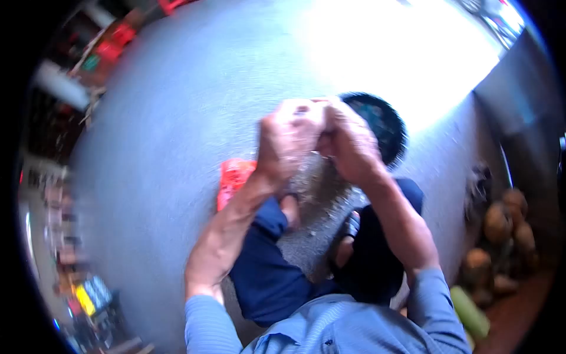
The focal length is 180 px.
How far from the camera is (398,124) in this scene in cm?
49.3

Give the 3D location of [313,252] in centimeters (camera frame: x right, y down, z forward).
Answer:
(7.9, 30.3, 71.1)

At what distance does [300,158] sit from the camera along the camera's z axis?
21.8cm

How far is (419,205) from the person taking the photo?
1.101 feet

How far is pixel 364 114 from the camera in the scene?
0.60 meters

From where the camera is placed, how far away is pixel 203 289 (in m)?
0.21

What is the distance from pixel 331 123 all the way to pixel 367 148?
0.06 meters

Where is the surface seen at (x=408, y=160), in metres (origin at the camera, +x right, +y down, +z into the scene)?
(0.514, -0.086, 0.705)

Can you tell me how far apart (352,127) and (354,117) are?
3.2 cm

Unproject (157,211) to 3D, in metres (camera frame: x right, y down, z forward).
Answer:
(-0.840, 0.196, 0.866)

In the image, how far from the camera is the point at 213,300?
0.704 ft

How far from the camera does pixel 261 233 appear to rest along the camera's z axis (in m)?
0.36

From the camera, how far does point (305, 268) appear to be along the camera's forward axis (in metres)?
0.69

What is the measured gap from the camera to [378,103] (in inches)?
20.24

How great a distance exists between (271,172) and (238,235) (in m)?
0.11

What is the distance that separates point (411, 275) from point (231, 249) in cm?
31.3
